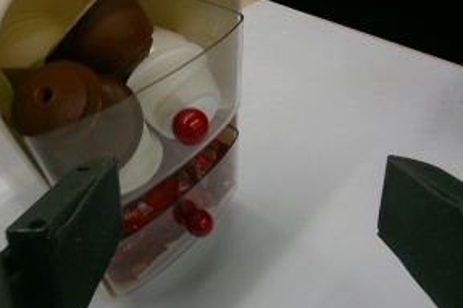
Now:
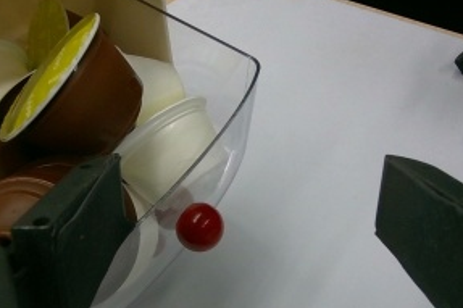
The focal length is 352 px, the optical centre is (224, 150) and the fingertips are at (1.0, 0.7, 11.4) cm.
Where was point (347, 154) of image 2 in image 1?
[372, 167]
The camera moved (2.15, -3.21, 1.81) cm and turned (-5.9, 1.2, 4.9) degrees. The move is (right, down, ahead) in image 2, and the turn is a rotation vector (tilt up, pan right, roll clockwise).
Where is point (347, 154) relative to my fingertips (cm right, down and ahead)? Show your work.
In image 1: (372, 167)
Lens distortion: small
With the camera's turn undone = (372, 167) rotated by (5.9, -1.2, -4.9) degrees = (363, 118)
Disparity in y = 118 - 154 = -36 px
Pixels from centre = 118 - 150 = -32 px
Depth = (focal length · move down - pixels from centre · move ahead) / disparity = (352 · (-3.21) - (-32) · 1.81) / (-36) = (-1129.92 - (-57.92)) / (-36) = -1072 / (-36) = 29.8 cm
Right of the camera = (x - centre x) · depth / focal length = (347 - 224) · 29.8 / 352 = 10.4 cm
Down from the camera = (y - centre y) · depth / focal length = (154 - 150) · 29.8 / 352 = 0.3 cm
Offset = (right, down, depth) - fingertips = (10.4, 0.3, 29.8) - (1.0, 0.7, 11.4) = (9.4, -0.4, 18.4) cm
Is that point where the fingertips would close? no
